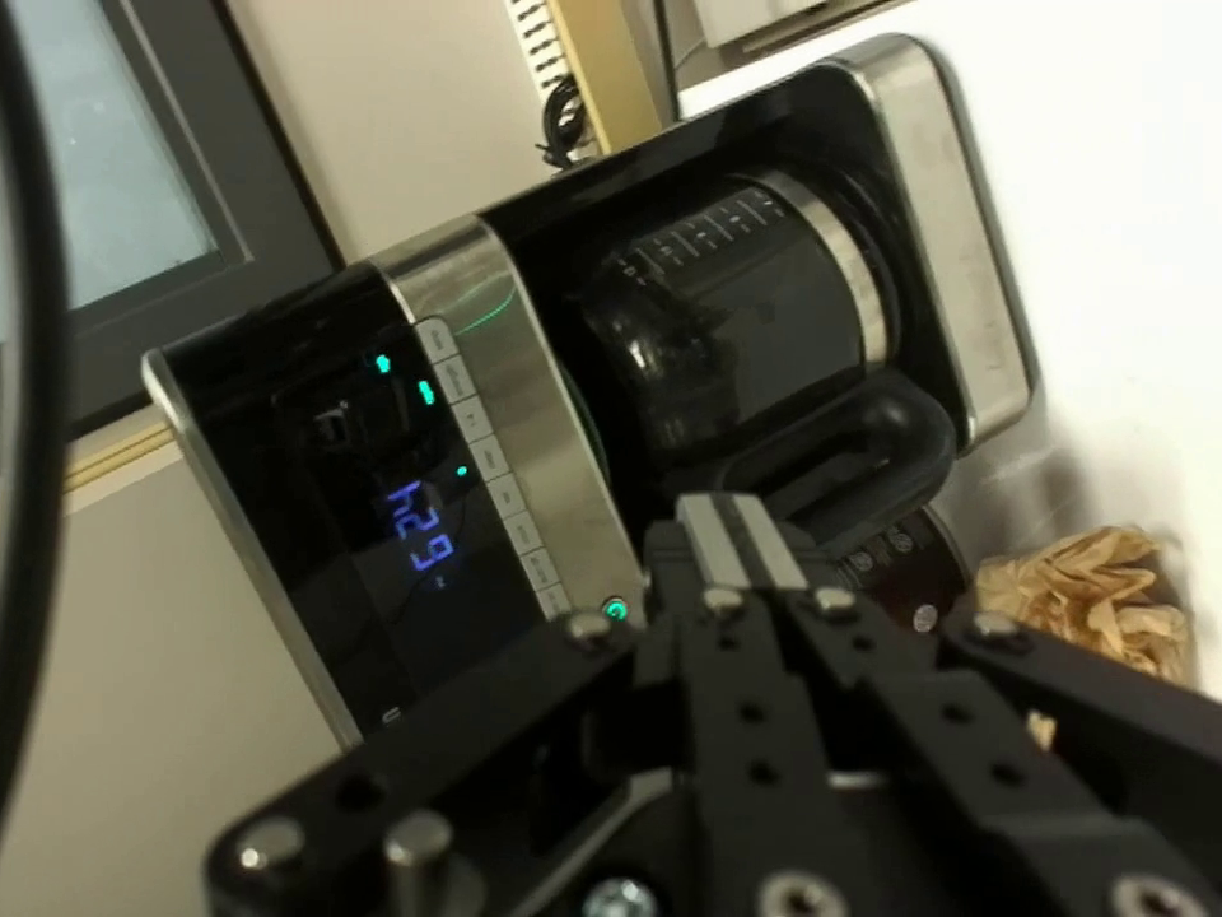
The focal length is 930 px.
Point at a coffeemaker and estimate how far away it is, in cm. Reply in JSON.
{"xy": [712, 320], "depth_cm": 40.1}
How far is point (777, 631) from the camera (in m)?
0.131
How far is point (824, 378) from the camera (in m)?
0.413
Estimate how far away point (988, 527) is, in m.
0.489
